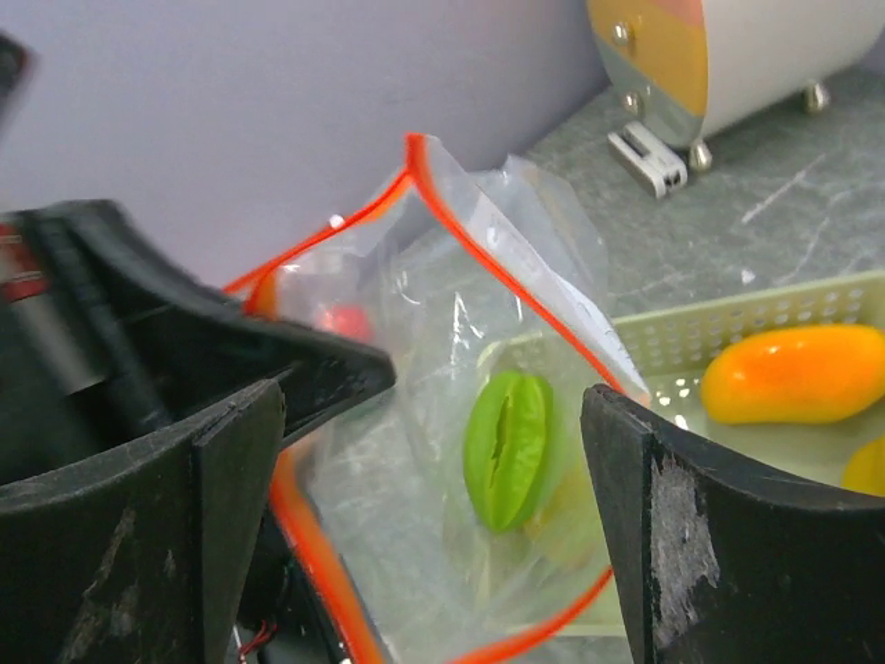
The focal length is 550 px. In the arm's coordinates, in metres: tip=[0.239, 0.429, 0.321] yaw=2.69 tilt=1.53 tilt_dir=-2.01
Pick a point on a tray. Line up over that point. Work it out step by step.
Tray: at (719, 325)
Going straight down, the gripper lands at: (622, 597)
Offset right in the image ~ 0.110 m
Offset up in the image ~ 0.165 m
Image right, in the arm's axes = (cos(yaw), sin(yaw)) = (cos(2.69), sin(2.69)) = (-0.900, 0.436)
Image up, in the arm's axes = (-sin(yaw), cos(yaw)) = (-0.436, -0.900)
Move = offset right * image right + offset up * image up = 0.110 * (-0.900, 0.436) + 0.165 * (-0.436, -0.900) = (-0.171, -0.101) m
Target = tip + move = (0.239, 0.429) + (-0.171, -0.101) = (0.068, 0.328) m
Distance to move = sqrt((-0.171)**2 + (-0.101)**2) = 0.199 m
Lined up before the move (within 0.02 m)? 0.199 >= 0.02, so no
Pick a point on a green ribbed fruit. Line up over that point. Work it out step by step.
Green ribbed fruit: at (508, 446)
Going straight down, the gripper lands at: (622, 597)
Offset right in the image ~ -0.038 m
Offset up in the image ~ 0.068 m
Image right, in the arm's axes = (cos(yaw), sin(yaw)) = (cos(2.69), sin(2.69)) = (-0.900, 0.436)
Image up, in the arm's axes = (-sin(yaw), cos(yaw)) = (-0.436, -0.900)
Move = offset right * image right + offset up * image up = -0.038 * (-0.900, 0.436) + 0.068 * (-0.436, -0.900) = (0.005, -0.078) m
Target = tip + move = (0.239, 0.429) + (0.005, -0.078) = (0.244, 0.351) m
Distance to move = sqrt(0.005**2 + (-0.078)**2) = 0.078 m
Lined up before the move (within 0.02 m)? 0.078 >= 0.02, so no
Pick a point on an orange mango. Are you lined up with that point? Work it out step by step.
Orange mango: at (795, 375)
Going straight down, the gripper lands at: (622, 597)
Offset right in the image ~ 0.145 m
Offset up in the image ~ 0.117 m
Image right, in the arm's axes = (cos(yaw), sin(yaw)) = (cos(2.69), sin(2.69)) = (-0.900, 0.436)
Image up, in the arm's axes = (-sin(yaw), cos(yaw)) = (-0.436, -0.900)
Move = offset right * image right + offset up * image up = 0.145 * (-0.900, 0.436) + 0.117 * (-0.436, -0.900) = (-0.182, -0.042) m
Target = tip + move = (0.239, 0.429) + (-0.182, -0.042) = (0.057, 0.387) m
Distance to move = sqrt((-0.182)**2 + (-0.042)**2) = 0.187 m
Lined up (within 0.02 m)? 0.187 >= 0.02, so no
